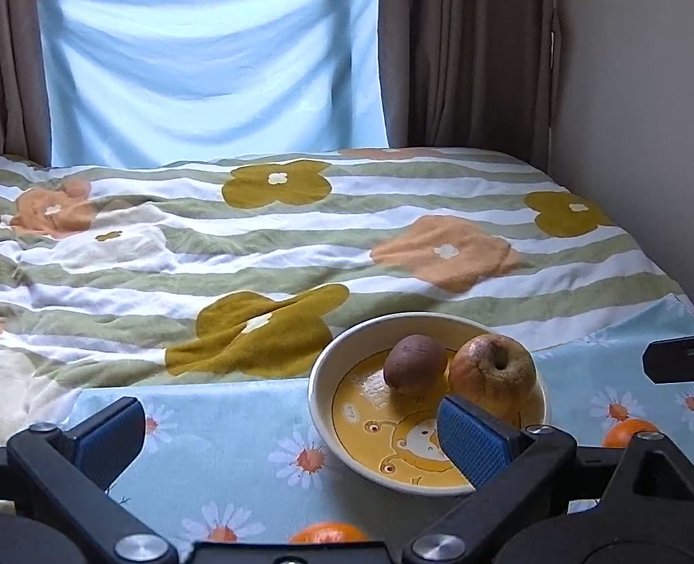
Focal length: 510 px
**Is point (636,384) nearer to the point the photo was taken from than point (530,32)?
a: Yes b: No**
a

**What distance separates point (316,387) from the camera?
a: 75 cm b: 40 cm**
b

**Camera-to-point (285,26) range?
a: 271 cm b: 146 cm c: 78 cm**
b

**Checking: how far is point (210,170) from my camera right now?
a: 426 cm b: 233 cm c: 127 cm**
c

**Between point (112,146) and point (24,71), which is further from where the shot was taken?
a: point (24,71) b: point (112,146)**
b

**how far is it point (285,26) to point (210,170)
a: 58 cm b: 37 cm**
a

